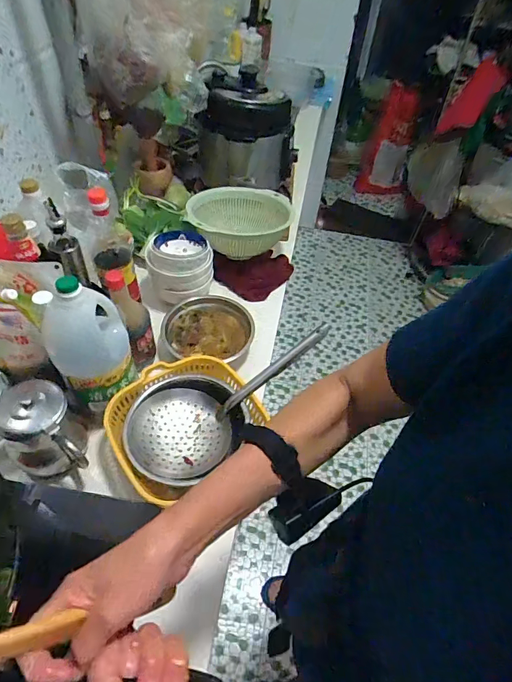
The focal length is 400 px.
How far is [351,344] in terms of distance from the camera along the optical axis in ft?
7.18

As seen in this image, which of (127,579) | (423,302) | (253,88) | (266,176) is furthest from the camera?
(423,302)

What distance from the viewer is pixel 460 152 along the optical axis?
2117mm

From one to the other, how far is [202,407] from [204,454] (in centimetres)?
8.9

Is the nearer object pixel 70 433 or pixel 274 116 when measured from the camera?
pixel 70 433

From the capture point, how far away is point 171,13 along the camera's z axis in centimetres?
80.2

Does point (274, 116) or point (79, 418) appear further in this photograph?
point (274, 116)

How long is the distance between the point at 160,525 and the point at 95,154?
102.2 centimetres

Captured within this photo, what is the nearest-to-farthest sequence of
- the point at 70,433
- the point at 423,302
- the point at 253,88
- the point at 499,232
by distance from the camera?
1. the point at 70,433
2. the point at 253,88
3. the point at 499,232
4. the point at 423,302

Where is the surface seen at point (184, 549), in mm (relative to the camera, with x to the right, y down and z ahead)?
(-55, 160, 311)

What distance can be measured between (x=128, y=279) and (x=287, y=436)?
60.5 cm

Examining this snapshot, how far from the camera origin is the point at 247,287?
1.00 m

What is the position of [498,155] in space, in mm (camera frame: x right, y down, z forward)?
(1188, -907, 1982)

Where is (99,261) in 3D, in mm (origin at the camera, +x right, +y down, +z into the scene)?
(-320, -162, 828)

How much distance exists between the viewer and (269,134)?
1122 mm

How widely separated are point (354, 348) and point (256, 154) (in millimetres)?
1253

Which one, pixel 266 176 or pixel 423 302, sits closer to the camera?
pixel 266 176

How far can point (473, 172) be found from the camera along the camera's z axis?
2.07 metres

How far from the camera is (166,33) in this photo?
0.83 meters

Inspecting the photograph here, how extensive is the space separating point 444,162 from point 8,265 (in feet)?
7.38

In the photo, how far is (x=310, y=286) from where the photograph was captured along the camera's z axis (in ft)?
8.16

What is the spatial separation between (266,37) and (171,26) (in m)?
1.36

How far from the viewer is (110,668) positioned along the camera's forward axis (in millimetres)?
273
